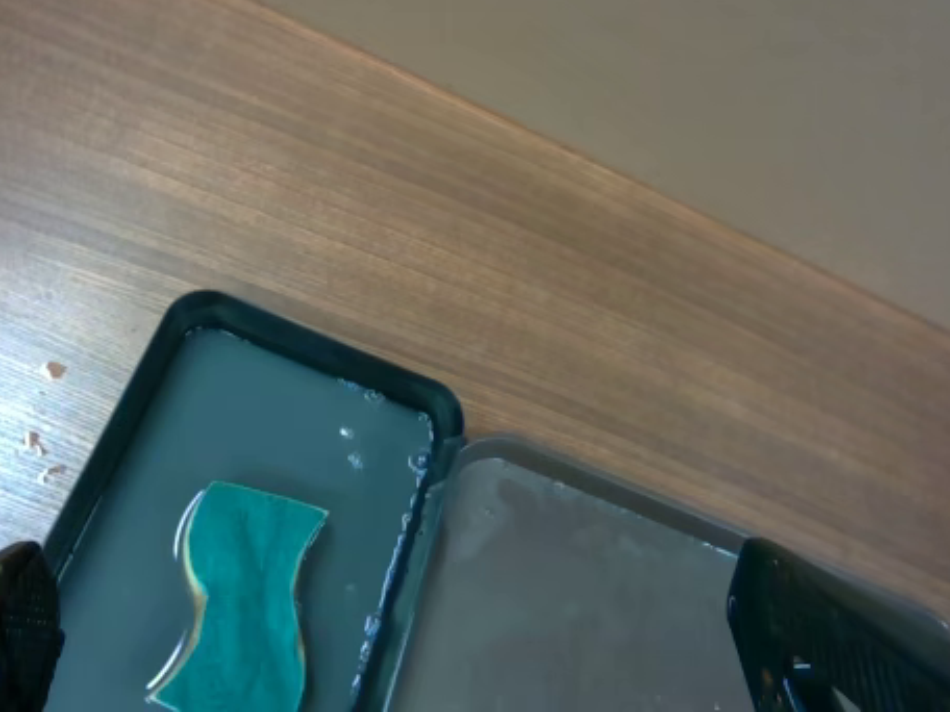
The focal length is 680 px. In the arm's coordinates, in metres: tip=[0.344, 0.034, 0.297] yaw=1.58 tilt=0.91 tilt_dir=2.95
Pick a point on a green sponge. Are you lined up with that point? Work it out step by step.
Green sponge: at (238, 669)
Spot straight below the gripper: (253, 623)
Error right in the picture ≈ -0.006 m
Error up in the picture ≈ -0.022 m
Picture right, in the arm's axes = (cos(yaw), sin(yaw)) = (cos(1.58), sin(1.58)) = (-0.009, 1.000)
Picture up, in the arm's axes = (-sin(yaw), cos(yaw)) = (-1.000, -0.009)
Move = error right × picture right + error up × picture up = -0.006 × (-0.009, 1.000) + (-0.022) × (-1.000, -0.009) = (0.022, -0.006) m
Target = tip + move = (0.344, 0.034) + (0.022, -0.006) = (0.366, 0.028) m
Distance to move = √(0.022² + (-0.006)²) = 0.023 m
Lined up (within 0.02 m)? 0.023 ≥ 0.02, so no
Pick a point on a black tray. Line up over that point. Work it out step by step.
Black tray: at (265, 409)
Spot straight below the gripper: (253, 623)
Error right in the picture ≈ -0.003 m
Error up in the picture ≈ 0.122 m
Picture right, in the arm's axes = (cos(yaw), sin(yaw)) = (cos(1.58), sin(1.58)) = (-0.009, 1.000)
Picture up, in the arm's axes = (-sin(yaw), cos(yaw)) = (-1.000, -0.009)
Move = error right × picture right + error up × picture up = -0.003 × (-0.009, 1.000) + 0.122 × (-1.000, -0.009) = (-0.122, -0.004) m
Target = tip + move = (0.344, 0.034) + (-0.122, -0.004) = (0.222, 0.030) m
Distance to move = √((-0.122)² + (-0.004)²) = 0.122 m
Lined up before the move (within 0.02 m)? 0.122 ≥ 0.02, so no
